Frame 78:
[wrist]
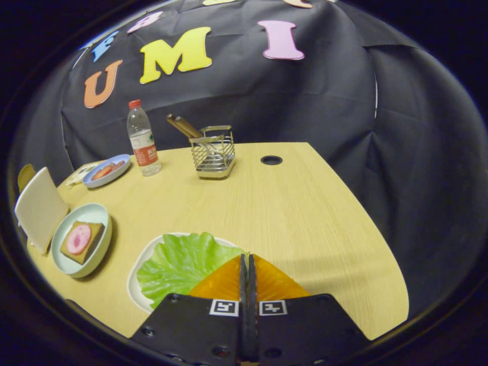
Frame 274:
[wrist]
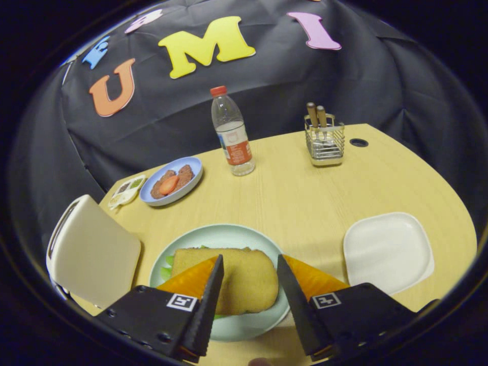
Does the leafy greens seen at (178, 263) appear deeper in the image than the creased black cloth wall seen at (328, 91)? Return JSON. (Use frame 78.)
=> {"answer": false}
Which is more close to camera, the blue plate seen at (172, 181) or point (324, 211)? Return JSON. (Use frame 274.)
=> {"answer": "point (324, 211)"}
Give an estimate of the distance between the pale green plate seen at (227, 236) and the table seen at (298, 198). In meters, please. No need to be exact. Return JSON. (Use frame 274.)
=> {"answer_m": 0.15}
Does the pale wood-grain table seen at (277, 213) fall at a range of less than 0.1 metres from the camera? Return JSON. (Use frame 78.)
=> {"answer": false}
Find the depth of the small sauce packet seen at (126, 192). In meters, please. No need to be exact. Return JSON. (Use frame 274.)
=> {"answer_m": 0.48}
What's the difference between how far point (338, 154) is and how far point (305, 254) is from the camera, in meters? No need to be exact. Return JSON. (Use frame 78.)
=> {"answer_m": 0.49}
